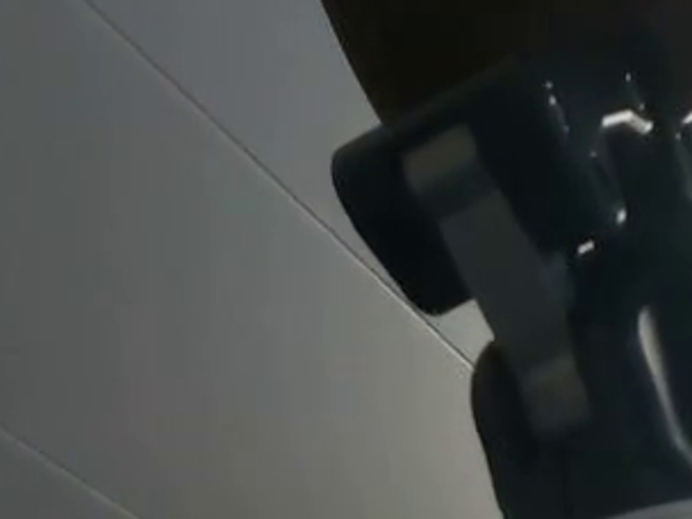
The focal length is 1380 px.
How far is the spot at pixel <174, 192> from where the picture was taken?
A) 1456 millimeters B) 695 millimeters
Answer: A)
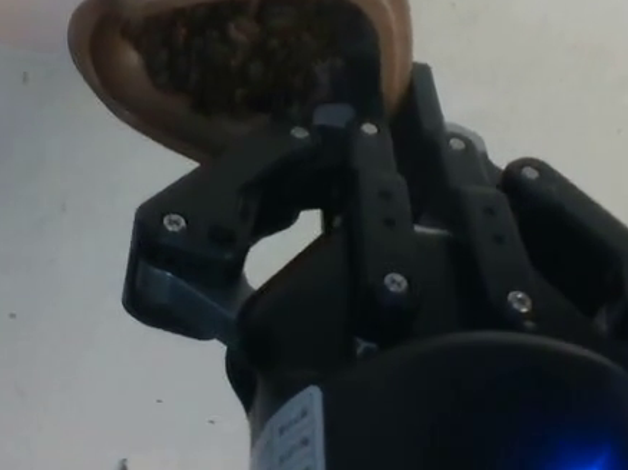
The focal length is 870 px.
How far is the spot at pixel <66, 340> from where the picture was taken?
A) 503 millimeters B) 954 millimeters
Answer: A)
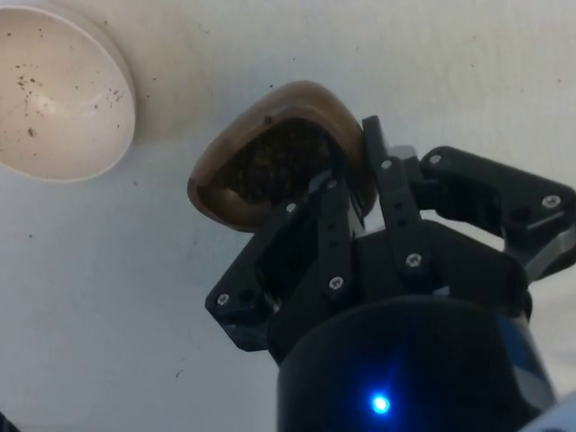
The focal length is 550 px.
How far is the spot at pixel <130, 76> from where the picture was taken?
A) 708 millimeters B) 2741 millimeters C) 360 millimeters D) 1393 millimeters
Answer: C)
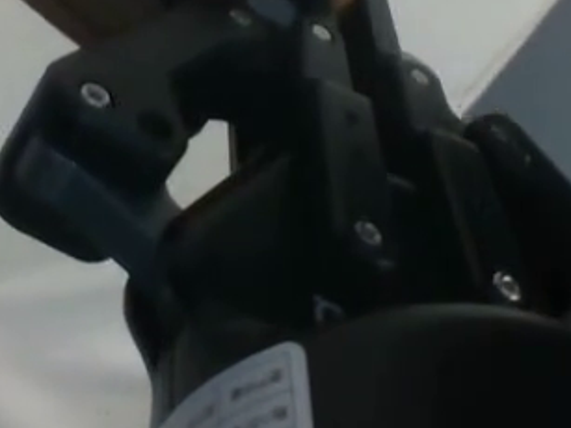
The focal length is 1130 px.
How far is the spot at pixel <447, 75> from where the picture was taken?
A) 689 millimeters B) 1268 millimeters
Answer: A)
